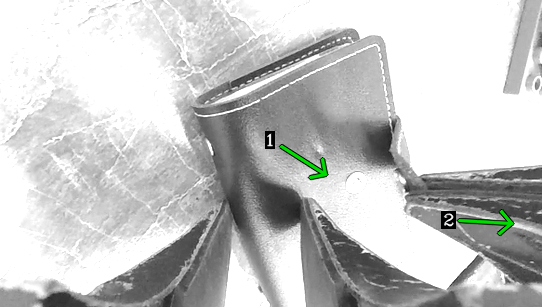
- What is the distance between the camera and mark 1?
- Close to 0.15 m.
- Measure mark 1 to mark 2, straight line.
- I'd say 0.06 m.
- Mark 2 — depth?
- Close to 0.10 m.
